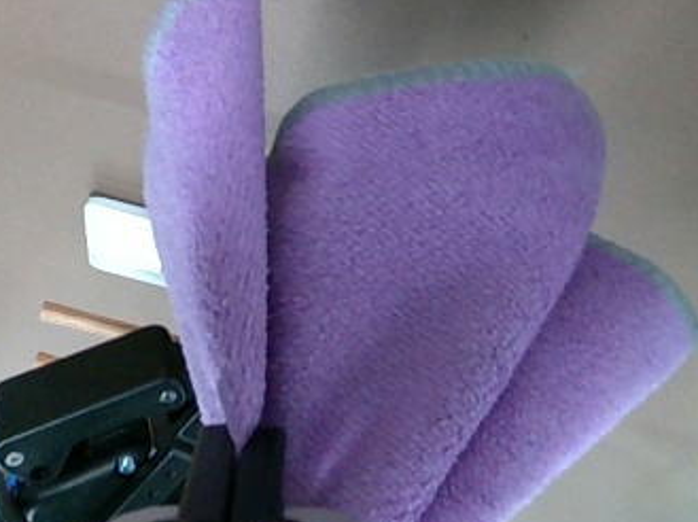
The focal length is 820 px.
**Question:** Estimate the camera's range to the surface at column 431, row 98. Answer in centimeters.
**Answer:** 19.4

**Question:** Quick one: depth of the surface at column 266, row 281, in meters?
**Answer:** 0.173

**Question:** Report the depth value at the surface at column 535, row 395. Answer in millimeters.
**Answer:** 202

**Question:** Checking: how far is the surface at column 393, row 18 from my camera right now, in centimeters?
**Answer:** 44.7

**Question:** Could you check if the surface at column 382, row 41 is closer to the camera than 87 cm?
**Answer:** Yep.

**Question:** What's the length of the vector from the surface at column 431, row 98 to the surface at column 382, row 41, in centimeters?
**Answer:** 28.3

